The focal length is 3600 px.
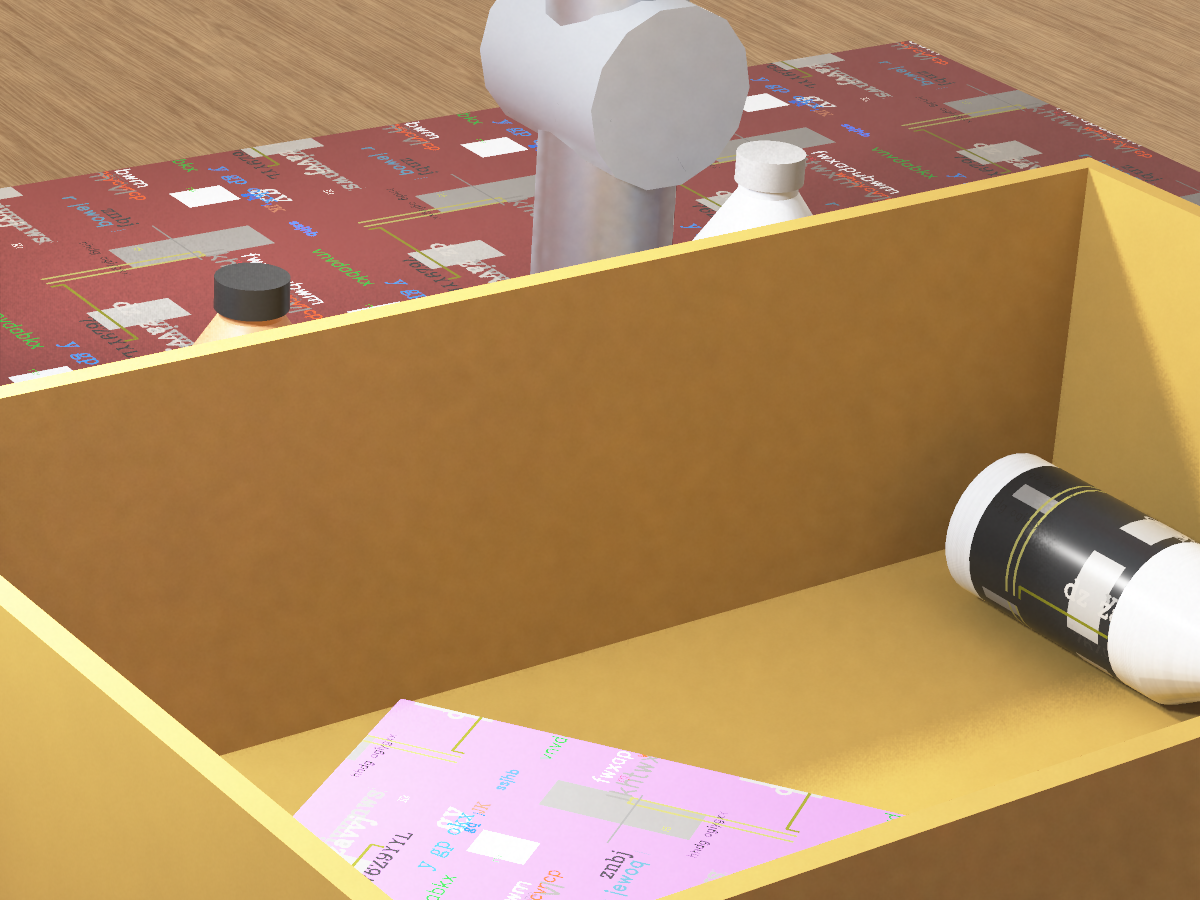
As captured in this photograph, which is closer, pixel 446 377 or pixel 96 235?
pixel 446 377

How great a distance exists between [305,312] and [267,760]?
45.7 centimetres

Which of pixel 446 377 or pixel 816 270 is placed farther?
pixel 816 270

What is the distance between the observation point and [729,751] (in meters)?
1.39

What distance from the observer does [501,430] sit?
139.1cm

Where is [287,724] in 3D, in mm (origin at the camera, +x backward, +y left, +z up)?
(-1381, 120, -105)

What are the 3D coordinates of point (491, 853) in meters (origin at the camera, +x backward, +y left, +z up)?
(-1.199, 0.036, -0.134)

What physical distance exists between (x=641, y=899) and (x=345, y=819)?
0.11 meters

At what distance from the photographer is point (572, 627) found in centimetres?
145.3

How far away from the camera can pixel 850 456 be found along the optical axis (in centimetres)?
151.3

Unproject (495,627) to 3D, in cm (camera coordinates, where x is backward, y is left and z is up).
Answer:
(-142.7, 4.1, -7.0)

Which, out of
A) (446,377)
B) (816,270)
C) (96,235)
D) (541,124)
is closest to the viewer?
(446,377)

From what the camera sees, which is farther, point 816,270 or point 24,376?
point 24,376

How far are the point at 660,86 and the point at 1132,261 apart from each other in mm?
225

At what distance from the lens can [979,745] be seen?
55.51 inches

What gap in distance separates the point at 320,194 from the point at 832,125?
32.9 centimetres

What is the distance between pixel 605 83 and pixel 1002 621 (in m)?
0.29

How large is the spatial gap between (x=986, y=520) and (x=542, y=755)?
0.30m

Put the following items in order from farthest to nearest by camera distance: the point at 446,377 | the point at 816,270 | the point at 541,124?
the point at 541,124 > the point at 816,270 > the point at 446,377

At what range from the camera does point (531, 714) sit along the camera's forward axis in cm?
141.1

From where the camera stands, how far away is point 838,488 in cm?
151.6

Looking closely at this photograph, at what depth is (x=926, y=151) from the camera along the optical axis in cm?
205.9

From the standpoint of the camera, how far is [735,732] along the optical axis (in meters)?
1.41
